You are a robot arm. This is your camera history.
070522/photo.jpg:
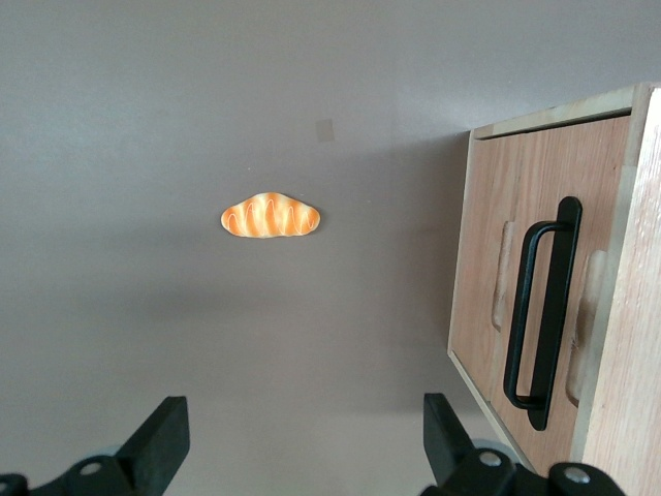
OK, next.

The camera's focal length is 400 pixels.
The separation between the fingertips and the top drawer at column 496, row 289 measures fourteen inches.
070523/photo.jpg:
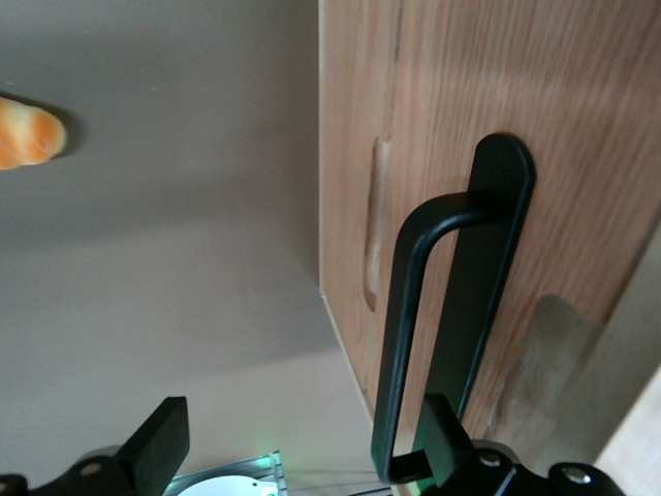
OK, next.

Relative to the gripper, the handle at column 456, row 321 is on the right.
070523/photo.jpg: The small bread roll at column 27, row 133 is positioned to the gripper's left.
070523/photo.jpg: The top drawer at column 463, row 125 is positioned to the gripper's right.
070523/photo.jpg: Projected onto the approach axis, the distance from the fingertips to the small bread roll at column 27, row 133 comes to six inches.
